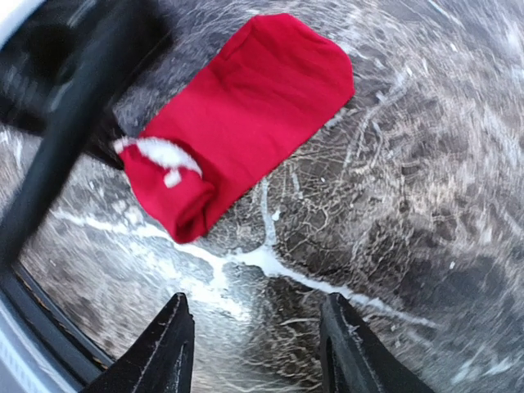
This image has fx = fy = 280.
What's the approach distance from the fingertips to the bright red fabric sock at (279, 79)? Answer: 11.2 cm
Sideways move to line up with the bright red fabric sock at (279, 79), please. Answer: right 1.2 cm
